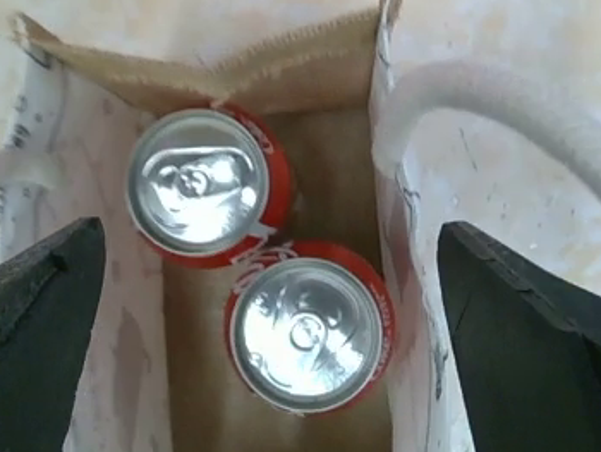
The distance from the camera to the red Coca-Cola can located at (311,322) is 23.8cm.
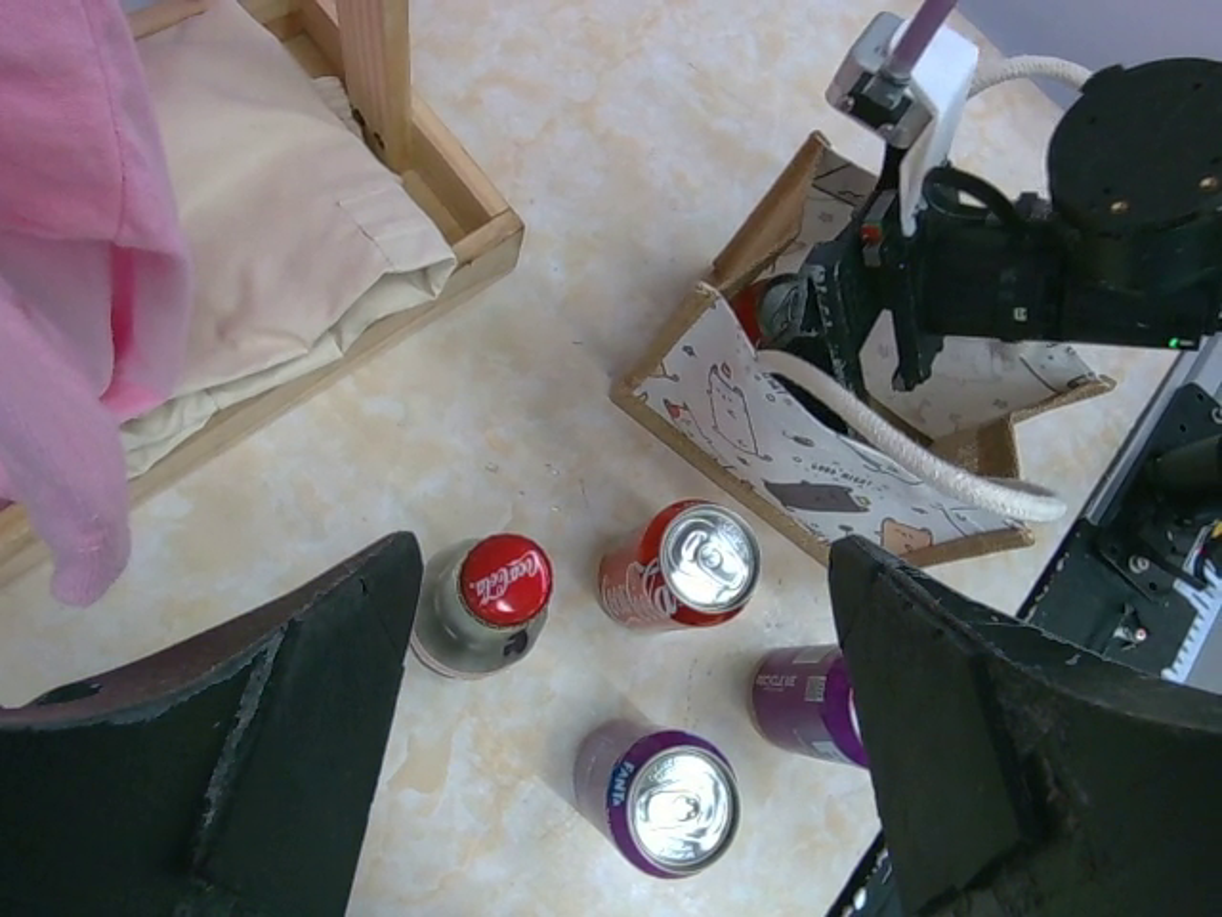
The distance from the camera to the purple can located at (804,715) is 40.2cm.
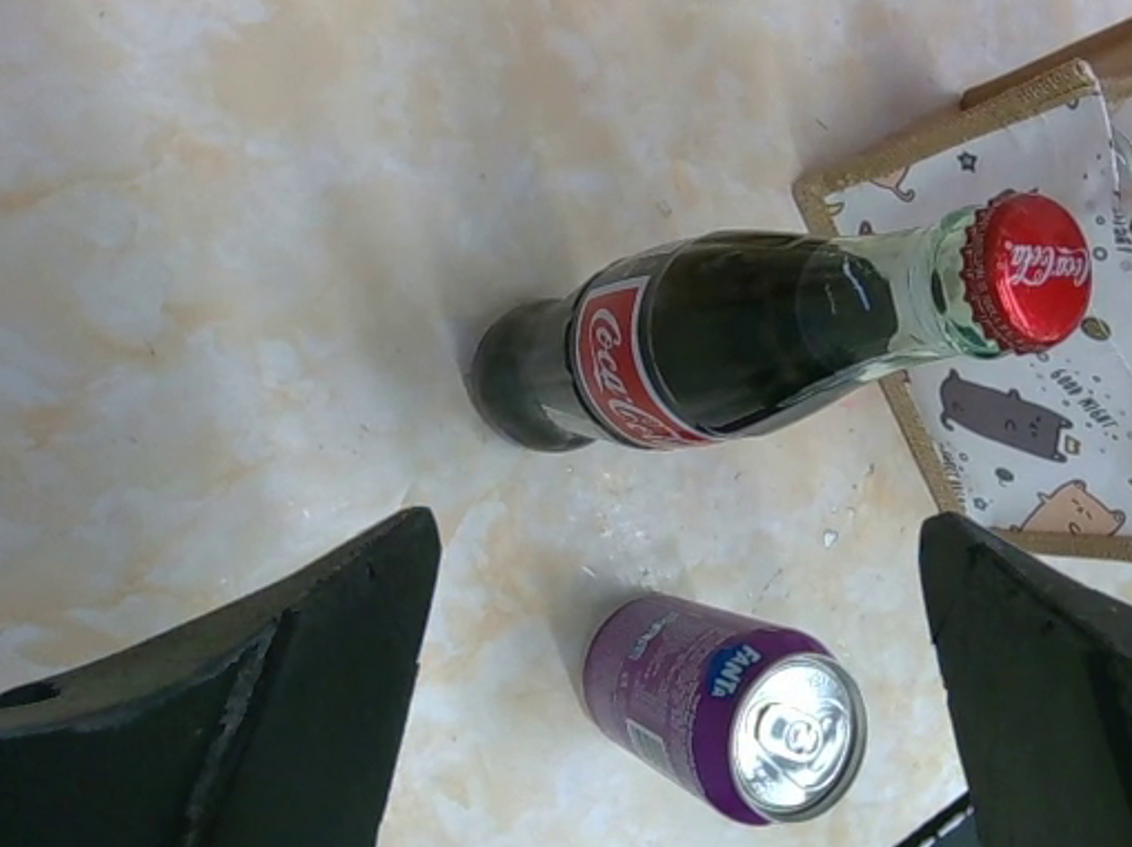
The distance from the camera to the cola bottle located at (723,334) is 20.3cm.
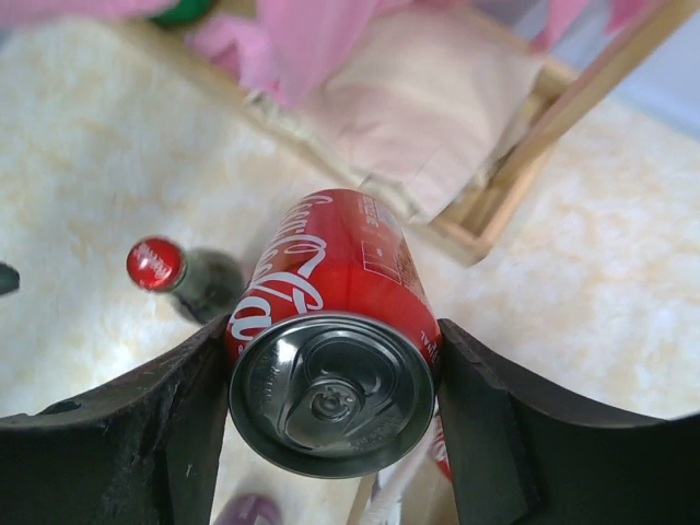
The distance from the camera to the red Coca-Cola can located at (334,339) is 10.5cm.
